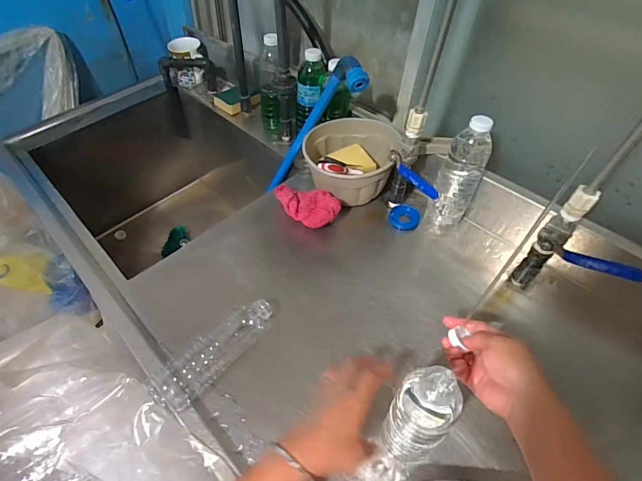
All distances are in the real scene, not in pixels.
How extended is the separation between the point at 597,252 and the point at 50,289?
137.2cm

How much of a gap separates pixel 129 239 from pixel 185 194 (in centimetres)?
23.4

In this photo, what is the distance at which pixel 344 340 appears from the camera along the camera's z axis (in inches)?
23.82

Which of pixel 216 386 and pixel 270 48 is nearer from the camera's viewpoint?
pixel 216 386

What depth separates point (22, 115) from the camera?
3.513 feet

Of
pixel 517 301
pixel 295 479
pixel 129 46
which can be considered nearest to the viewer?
pixel 295 479

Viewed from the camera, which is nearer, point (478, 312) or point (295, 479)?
point (295, 479)

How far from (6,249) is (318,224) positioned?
94.7 centimetres

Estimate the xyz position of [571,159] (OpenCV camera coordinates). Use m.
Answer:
(0.485, -0.158, 0.814)

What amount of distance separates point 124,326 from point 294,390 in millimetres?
281

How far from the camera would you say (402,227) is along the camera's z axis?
0.736 metres

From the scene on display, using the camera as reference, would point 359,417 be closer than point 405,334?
Yes

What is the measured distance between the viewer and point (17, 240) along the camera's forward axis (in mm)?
1022

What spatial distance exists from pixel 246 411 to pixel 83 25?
1181 mm

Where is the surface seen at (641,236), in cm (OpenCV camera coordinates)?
(47.6, -0.6, 63.5)

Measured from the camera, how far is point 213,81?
3.329 ft

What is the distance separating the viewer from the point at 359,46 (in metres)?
0.872

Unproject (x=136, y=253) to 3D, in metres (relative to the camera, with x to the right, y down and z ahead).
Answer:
(-0.580, 0.040, 1.138)

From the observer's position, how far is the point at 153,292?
24.49 inches

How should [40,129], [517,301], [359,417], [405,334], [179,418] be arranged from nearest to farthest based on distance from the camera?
[359,417]
[179,418]
[405,334]
[517,301]
[40,129]

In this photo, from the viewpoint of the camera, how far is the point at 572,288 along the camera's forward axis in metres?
0.660

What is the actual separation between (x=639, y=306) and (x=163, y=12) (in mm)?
1402

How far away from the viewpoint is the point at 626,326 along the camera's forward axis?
0.630 m
